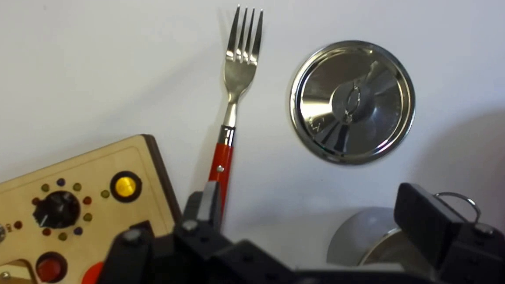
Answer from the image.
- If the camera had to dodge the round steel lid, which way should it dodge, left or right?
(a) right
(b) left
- (b) left
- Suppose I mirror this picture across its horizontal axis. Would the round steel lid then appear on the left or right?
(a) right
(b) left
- (a) right
